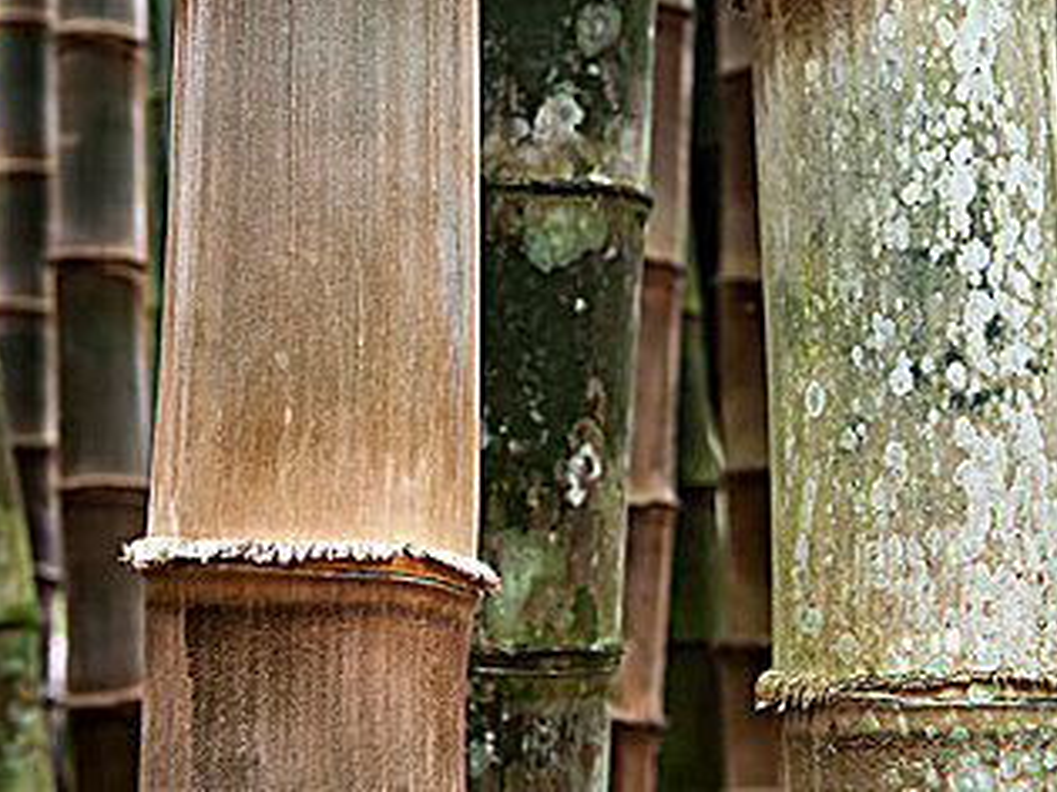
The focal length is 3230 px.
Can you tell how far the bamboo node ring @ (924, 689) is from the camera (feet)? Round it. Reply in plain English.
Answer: 4 feet.
